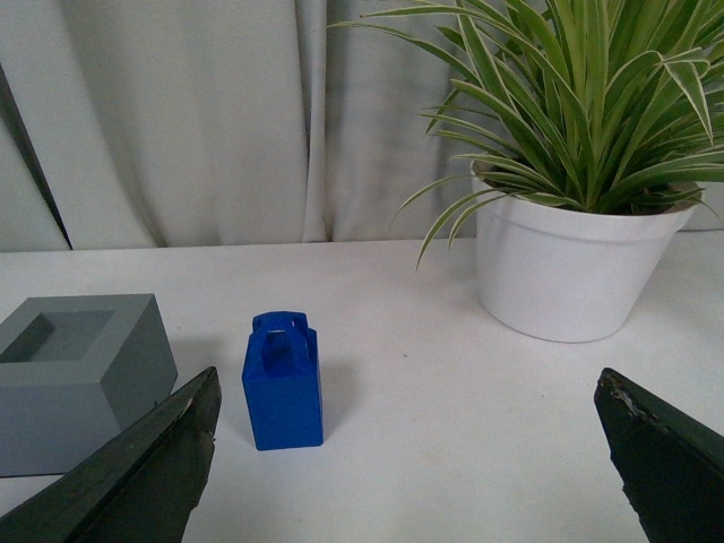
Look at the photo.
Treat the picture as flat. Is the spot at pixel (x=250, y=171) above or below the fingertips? Above
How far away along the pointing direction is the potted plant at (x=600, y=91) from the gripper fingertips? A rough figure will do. About 25 centimeters
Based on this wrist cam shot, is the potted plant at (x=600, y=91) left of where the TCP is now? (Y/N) N
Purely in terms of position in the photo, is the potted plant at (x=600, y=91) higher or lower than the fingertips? Higher
